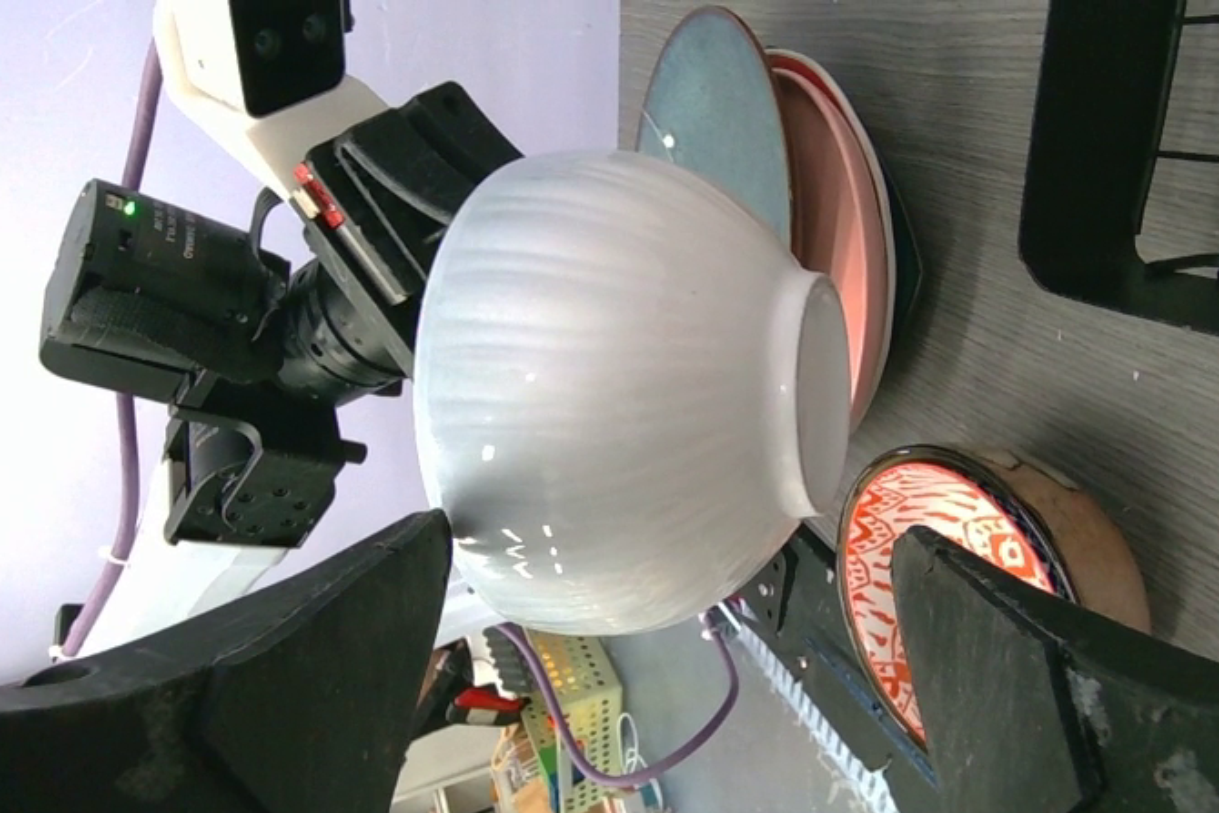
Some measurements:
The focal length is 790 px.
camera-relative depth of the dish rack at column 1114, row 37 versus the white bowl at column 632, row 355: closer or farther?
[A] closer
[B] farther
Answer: B
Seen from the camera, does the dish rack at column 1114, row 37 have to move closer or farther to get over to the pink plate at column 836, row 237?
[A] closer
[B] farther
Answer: B
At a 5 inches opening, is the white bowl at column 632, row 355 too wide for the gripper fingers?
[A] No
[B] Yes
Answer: A
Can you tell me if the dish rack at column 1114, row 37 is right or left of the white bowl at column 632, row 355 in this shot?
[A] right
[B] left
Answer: A
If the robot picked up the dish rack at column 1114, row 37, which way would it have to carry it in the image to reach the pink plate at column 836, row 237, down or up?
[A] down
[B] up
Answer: A
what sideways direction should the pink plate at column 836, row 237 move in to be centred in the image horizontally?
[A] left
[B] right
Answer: A
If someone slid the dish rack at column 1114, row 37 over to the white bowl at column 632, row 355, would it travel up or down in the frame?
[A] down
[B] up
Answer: A
